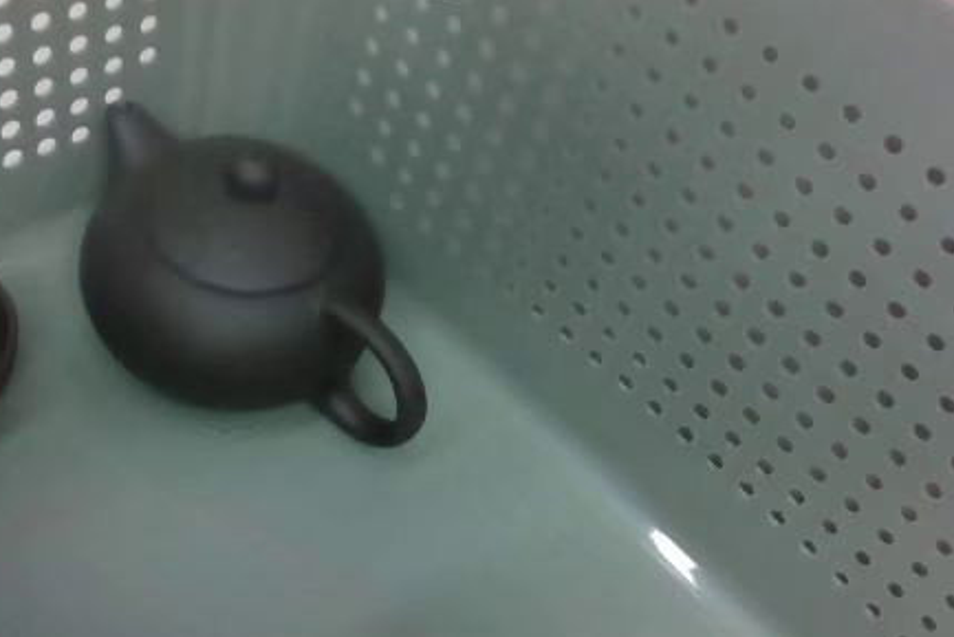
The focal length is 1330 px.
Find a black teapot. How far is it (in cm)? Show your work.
Position in the image: (228, 258)
Endpoints: (86, 235), (382, 304)
Apparent size = sqrt((382 - 86)^2 + (304 - 235)^2) = 304 px
Physical size: about 8.0 cm
Distance from the camera = focal length * physical size / apparent size = 1330 * 8.0 / 304 = 35.0 cm
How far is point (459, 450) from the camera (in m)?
0.363
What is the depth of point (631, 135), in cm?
30.5
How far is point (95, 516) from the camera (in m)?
0.333
